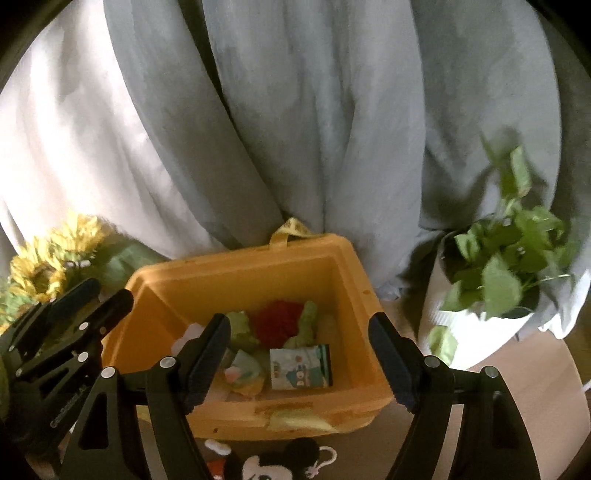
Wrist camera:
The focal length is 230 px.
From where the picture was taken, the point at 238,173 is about 0.21 m away.
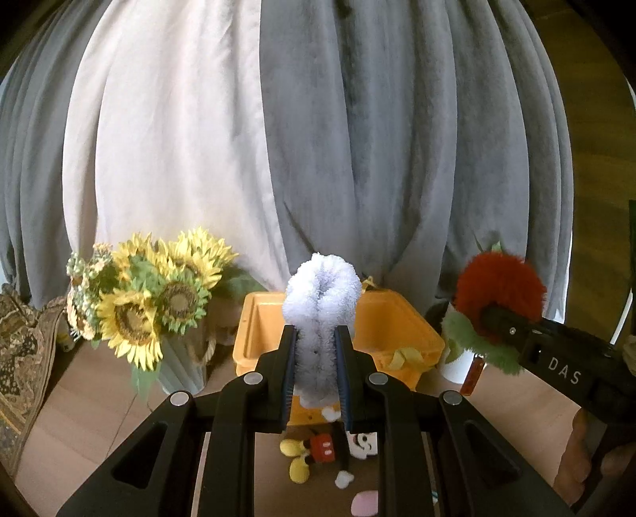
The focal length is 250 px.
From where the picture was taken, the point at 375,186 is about 0.39 m away.
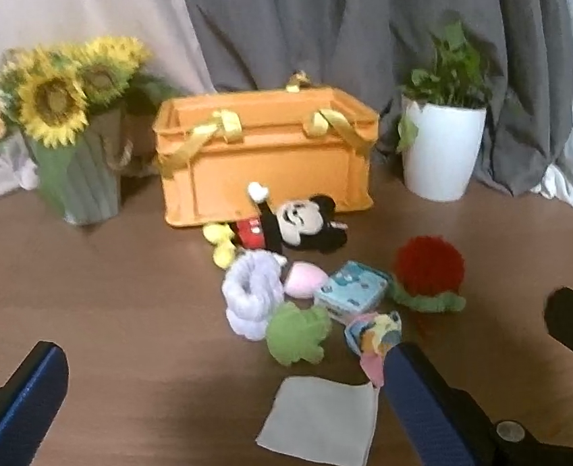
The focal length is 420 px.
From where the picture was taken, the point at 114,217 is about 0.58 m away.
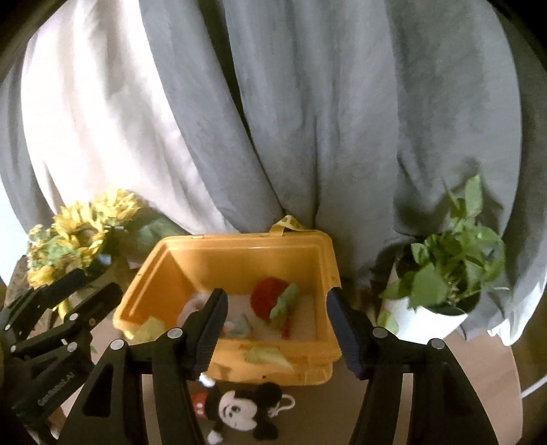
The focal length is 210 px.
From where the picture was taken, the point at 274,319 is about 0.29 m away.
